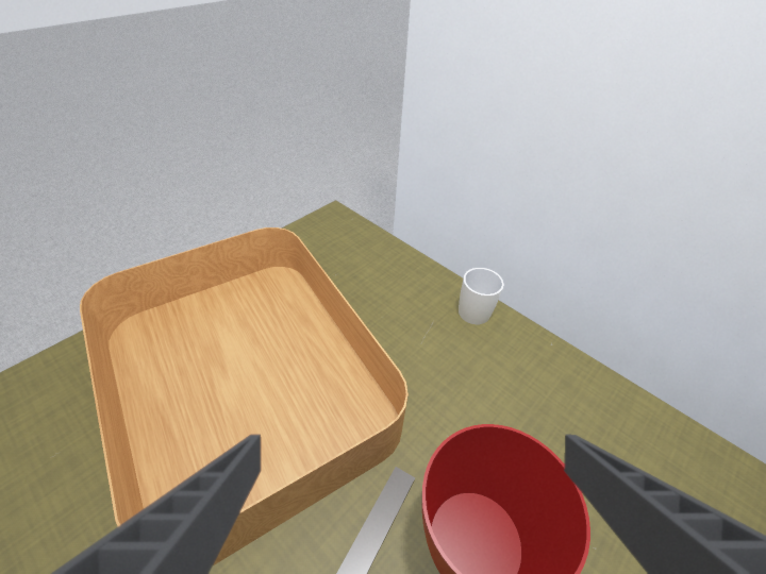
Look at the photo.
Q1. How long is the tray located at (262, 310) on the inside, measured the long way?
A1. about 30.1 cm

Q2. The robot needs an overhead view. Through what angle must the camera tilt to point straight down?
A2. about 45 deg

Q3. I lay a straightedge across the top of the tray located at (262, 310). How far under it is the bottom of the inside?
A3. about 6.6 cm

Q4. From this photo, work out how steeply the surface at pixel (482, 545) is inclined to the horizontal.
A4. about 0 deg

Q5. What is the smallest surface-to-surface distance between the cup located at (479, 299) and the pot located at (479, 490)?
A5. about 18.3 cm

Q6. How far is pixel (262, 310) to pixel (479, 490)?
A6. about 31.3 cm

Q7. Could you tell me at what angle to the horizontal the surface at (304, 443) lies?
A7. about 0 deg

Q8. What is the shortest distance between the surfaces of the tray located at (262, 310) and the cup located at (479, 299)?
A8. about 13.5 cm

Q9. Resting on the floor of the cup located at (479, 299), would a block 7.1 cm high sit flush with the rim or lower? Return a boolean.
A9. false

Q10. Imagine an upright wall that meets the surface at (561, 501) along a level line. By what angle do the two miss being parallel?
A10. about 8 deg

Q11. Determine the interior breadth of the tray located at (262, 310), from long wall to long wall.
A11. about 23.4 cm

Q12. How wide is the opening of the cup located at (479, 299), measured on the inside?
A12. about 4.3 cm

